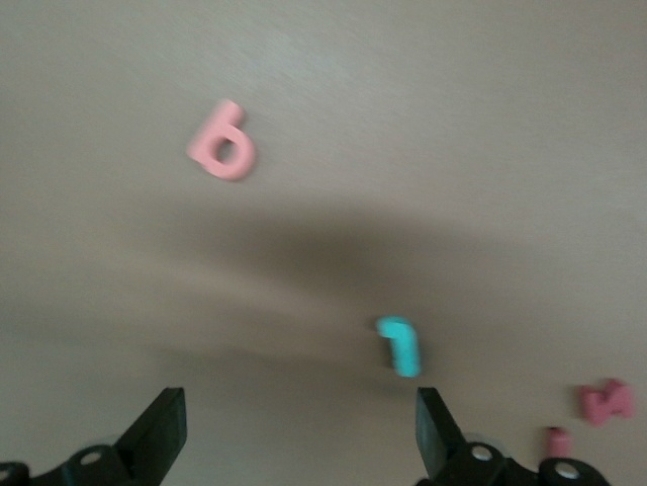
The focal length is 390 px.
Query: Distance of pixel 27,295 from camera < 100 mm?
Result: nope
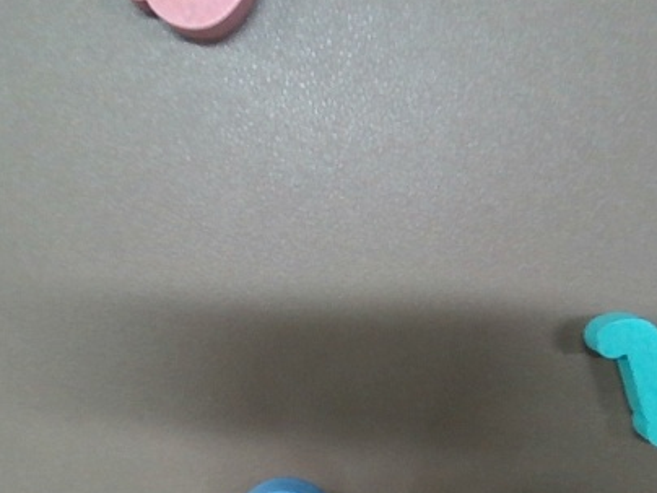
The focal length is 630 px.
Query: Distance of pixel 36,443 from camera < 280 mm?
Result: yep
